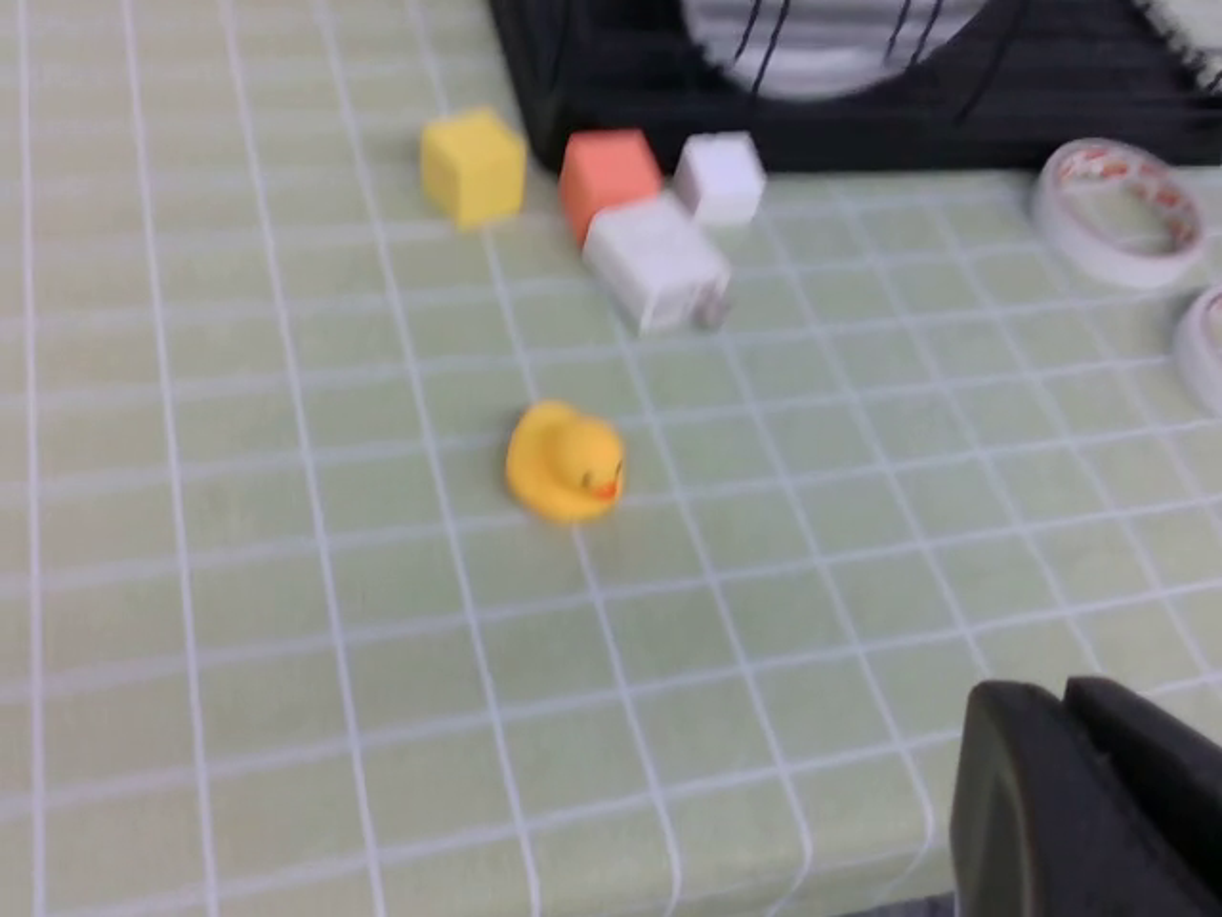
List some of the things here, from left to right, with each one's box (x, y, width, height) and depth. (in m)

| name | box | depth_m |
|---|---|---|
| yellow cube | [420, 107, 107, 122] | 0.513 |
| black dish rack | [489, 0, 733, 172] | 0.652 |
| yellow rubber duck | [506, 401, 118, 122] | 0.430 |
| orange cube | [559, 130, 104, 116] | 0.528 |
| white cube | [582, 193, 149, 139] | 0.510 |
| white cube | [674, 132, 92, 93] | 0.555 |
| white plate | [680, 0, 305, 101] | 0.594 |
| white tape roll | [1033, 139, 172, 149] | 0.643 |
| white tape roll | [1172, 287, 50, 128] | 0.562 |

